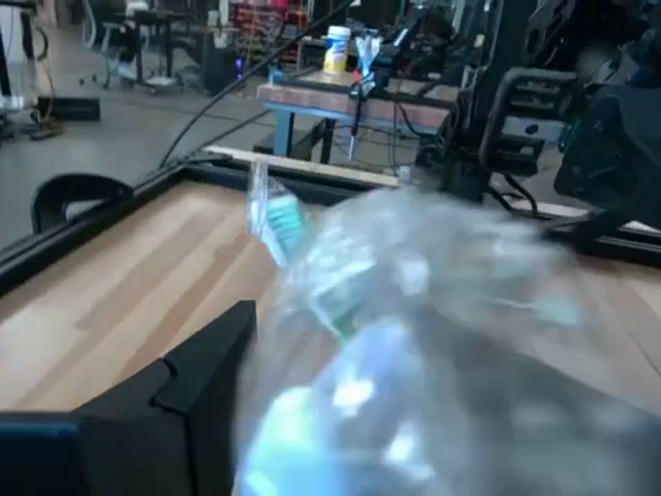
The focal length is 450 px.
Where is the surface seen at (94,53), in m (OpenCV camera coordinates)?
(-2.600, -2.147, 4.688)

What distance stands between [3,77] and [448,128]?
417.0 centimetres

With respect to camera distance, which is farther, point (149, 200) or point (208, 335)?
point (149, 200)

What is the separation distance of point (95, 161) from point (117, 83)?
2.31 m

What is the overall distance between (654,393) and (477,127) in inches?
11.65

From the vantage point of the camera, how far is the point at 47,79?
3884 mm

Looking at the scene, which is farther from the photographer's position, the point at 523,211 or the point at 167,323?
the point at 523,211

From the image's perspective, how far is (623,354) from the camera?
0.39 metres

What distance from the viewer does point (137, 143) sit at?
11.982 feet

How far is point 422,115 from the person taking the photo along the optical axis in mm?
1529

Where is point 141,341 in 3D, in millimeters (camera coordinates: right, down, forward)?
(-141, 69, 320)

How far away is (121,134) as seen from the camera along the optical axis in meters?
3.86

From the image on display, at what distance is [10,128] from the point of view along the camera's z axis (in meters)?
3.36

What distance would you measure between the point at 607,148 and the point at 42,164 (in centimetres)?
359.8

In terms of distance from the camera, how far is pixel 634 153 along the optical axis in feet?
0.74

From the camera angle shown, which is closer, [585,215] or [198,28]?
[585,215]

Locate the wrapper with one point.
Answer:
(427, 343)

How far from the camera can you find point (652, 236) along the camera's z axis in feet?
1.93
